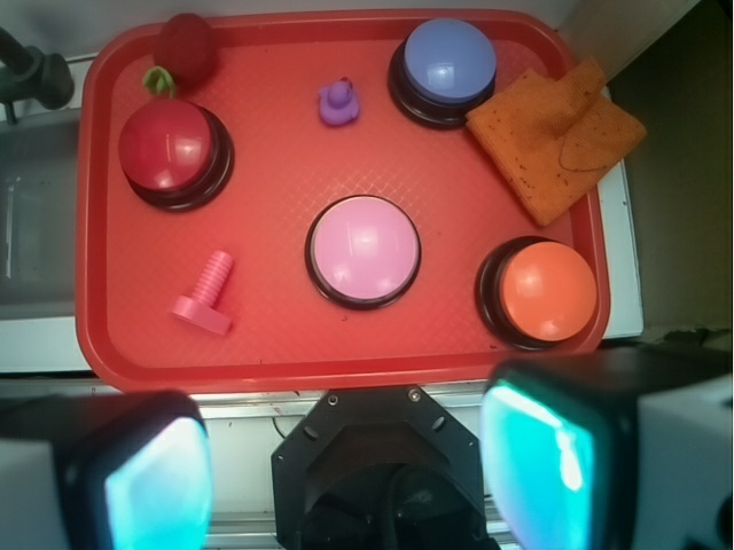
[request] Horizontal position check: is the pink button at x=361, y=250 right or left of the pink bolt at x=207, y=292 in the image?
[reply] right
[request] Would you say the pink button at x=361, y=250 is narrower than 45 millimetres?
[reply] no
